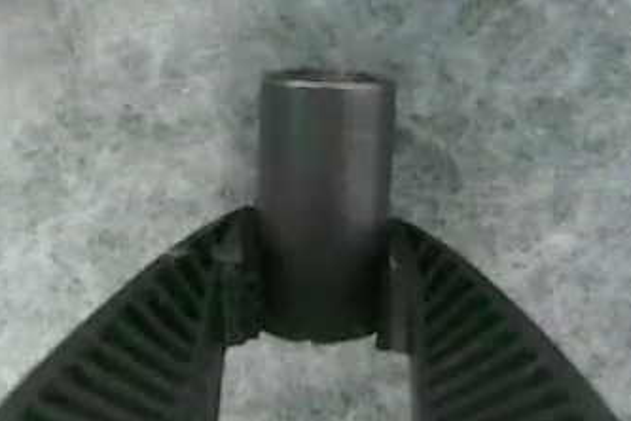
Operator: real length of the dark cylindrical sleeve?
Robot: Roughly 3.7 centimeters.
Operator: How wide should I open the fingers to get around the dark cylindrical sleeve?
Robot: Roughly 1.9 centimeters.
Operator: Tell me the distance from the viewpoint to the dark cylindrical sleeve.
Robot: Roughly 11.4 centimeters.
